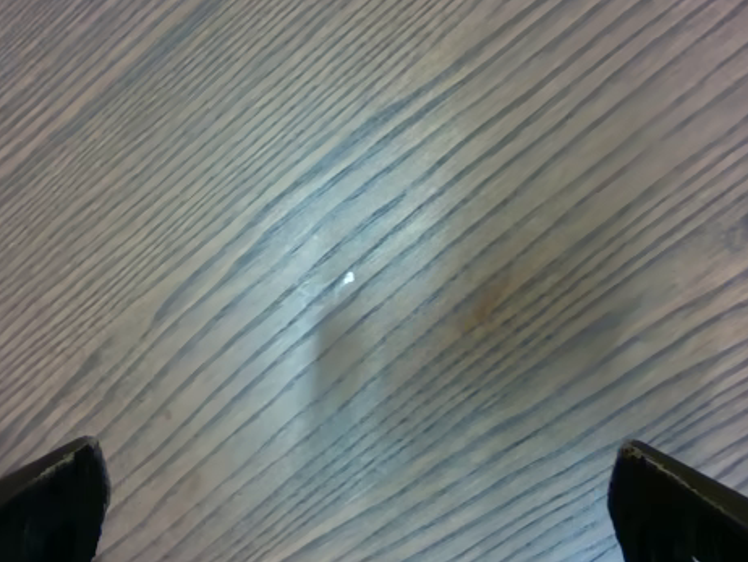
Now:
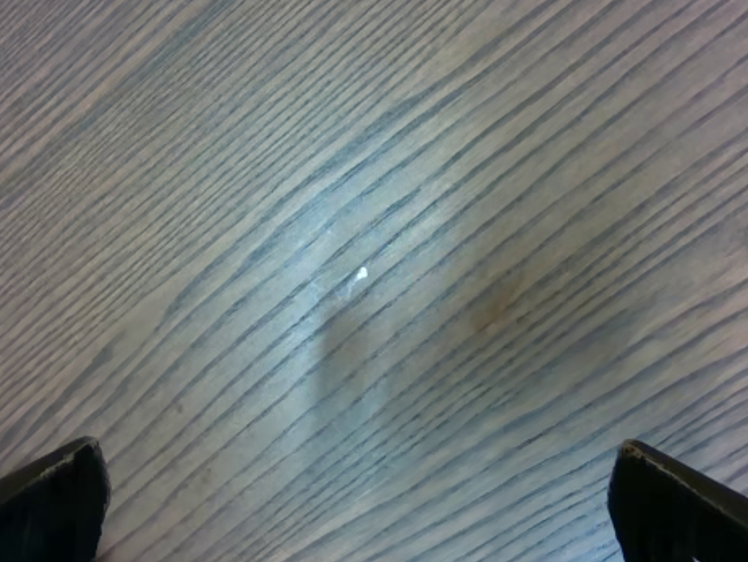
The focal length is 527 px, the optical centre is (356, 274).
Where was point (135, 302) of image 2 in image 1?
[122, 308]
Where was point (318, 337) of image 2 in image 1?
[305, 342]
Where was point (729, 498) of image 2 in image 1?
on the gripper
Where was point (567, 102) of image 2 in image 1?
[551, 106]
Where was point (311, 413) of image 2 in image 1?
[299, 418]
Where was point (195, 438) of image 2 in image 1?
[183, 444]
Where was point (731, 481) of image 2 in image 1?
[720, 481]
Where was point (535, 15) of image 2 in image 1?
[518, 20]
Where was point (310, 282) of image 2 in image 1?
[297, 287]
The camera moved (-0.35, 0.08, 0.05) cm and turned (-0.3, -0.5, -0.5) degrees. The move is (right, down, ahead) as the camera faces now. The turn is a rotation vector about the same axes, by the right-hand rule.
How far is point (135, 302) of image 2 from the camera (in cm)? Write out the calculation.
Same point in image 1: (122, 308)
Lens distortion: small
Corrected for the turn = (122, 308) rotated by (0.3, 0.5, 0.5) degrees = (127, 303)
Disparity in x = 127 - 135 = -8 px, too small to triangulate
Depth by eye ~ 23.1 cm
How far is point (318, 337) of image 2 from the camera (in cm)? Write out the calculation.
Same point in image 1: (305, 342)
Lens distortion: small
Corrected for the turn = (305, 342) rotated by (0.3, 0.5, 0.5) degrees = (309, 339)
Disparity in x = 309 - 318 = -9 px, too small to triangulate
Depth by eye ~ 22.0 cm
